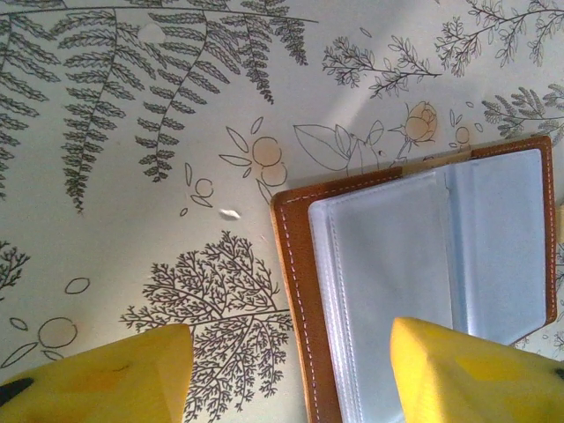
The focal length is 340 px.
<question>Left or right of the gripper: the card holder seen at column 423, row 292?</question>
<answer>right</answer>
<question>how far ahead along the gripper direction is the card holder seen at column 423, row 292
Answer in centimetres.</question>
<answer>3.9 centimetres</answer>
